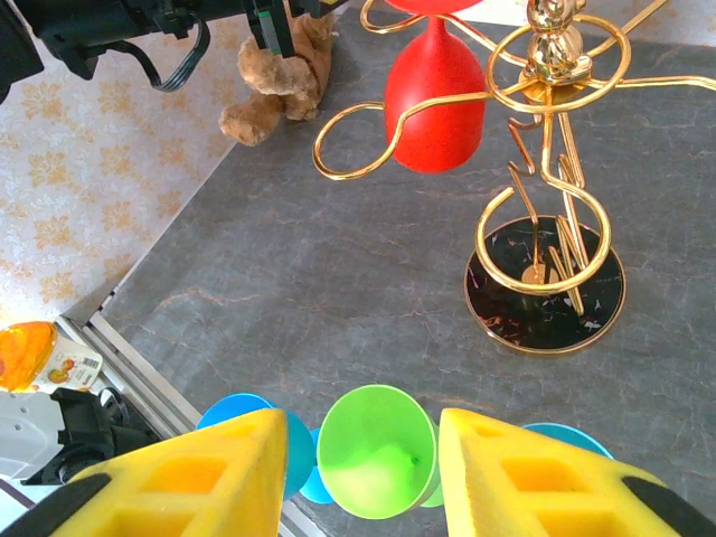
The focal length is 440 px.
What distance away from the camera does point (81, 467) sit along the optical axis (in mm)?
409

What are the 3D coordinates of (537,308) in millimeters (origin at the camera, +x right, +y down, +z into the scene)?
(176, 44, 438)

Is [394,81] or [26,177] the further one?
[26,177]

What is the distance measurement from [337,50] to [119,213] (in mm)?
467

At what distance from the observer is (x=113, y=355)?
0.633 meters

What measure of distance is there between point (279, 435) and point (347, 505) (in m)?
0.229

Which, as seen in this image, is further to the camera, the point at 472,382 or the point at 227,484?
the point at 472,382

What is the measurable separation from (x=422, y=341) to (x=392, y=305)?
5.8 cm

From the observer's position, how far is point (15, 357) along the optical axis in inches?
21.33

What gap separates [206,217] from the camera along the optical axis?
694 mm

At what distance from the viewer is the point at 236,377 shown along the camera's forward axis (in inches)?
21.40

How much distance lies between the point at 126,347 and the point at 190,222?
0.212m

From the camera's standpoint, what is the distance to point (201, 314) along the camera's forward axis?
23.92 inches

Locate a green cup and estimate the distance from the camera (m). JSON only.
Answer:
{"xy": [374, 448], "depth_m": 0.359}

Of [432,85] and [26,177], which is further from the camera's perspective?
[26,177]

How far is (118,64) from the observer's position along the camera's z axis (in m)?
0.633

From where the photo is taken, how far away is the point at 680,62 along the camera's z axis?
532 millimetres

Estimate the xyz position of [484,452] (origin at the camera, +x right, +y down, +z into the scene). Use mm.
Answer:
(20, 30, 71)

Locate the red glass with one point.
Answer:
(434,138)
